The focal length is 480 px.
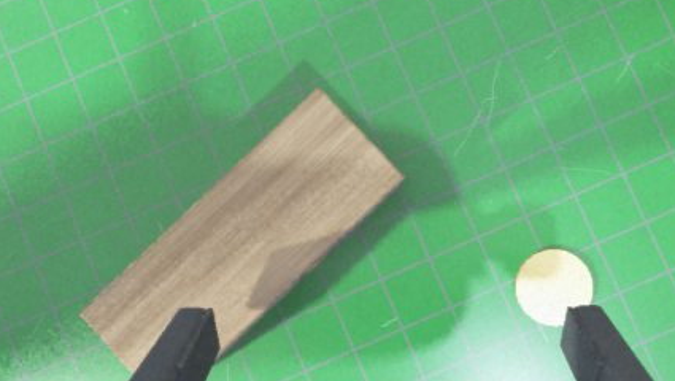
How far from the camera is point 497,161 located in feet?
0.518

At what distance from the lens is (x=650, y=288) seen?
0.491ft

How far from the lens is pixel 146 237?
17.5 centimetres

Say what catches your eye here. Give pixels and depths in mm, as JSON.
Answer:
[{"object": "block", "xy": [250, 232], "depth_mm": 138}, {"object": "coin", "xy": [551, 284], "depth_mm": 153}]

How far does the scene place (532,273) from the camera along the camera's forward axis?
15.3 cm

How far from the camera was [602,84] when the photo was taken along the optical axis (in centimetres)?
15.3

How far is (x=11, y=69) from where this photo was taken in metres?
0.183

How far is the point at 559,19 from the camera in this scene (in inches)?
6.13
